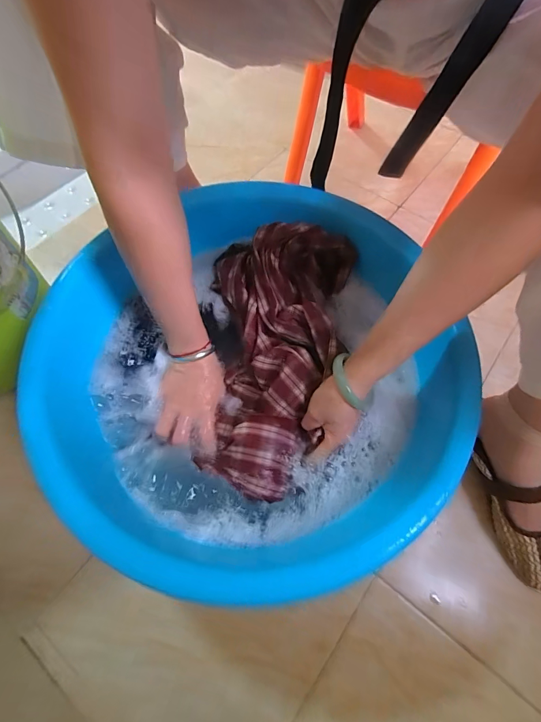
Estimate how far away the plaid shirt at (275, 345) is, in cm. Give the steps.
Endpoints: (294, 223), (248, 497)
True size ~ 37.1 cm
Apparent size = sqrt((294 - 248)**2 + (497 - 223)**2) = 278 px
Focal length ~ 340 px
Depth = focal length * true size / apparent size = 340 * 37.1 / 278 = 45.4 cm
